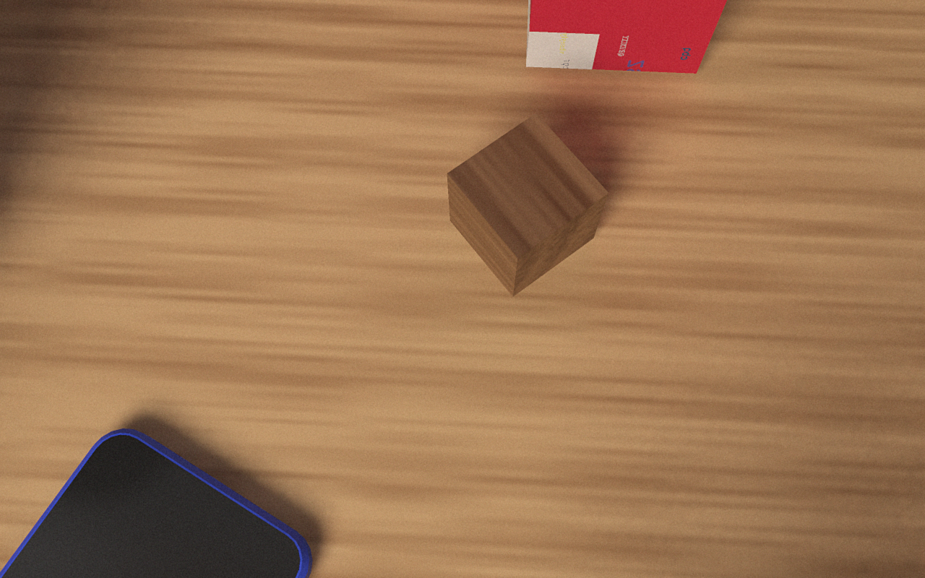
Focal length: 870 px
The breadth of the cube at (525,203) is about 4.1 cm.
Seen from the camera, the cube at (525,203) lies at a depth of 23.5 cm.
